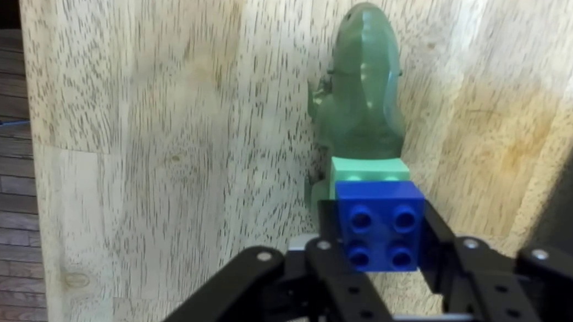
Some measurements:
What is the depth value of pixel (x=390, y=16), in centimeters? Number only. 21.5
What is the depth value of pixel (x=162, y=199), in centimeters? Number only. 24.3
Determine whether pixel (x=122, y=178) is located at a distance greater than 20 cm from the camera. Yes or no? Yes.
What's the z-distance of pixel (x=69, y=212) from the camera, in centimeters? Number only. 24.2
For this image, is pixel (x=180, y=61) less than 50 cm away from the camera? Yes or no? Yes.
